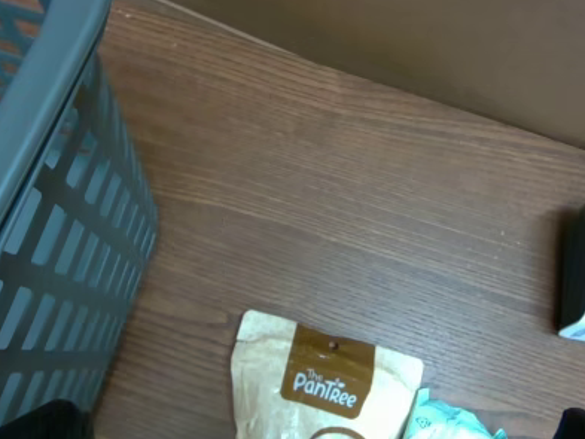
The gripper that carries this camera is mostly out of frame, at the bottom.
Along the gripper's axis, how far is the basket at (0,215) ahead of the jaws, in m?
Looks like 0.056 m.
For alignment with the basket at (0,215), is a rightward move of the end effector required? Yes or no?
no
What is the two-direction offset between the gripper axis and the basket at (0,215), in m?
You'd move 0.089 m to the left and 0.024 m up.
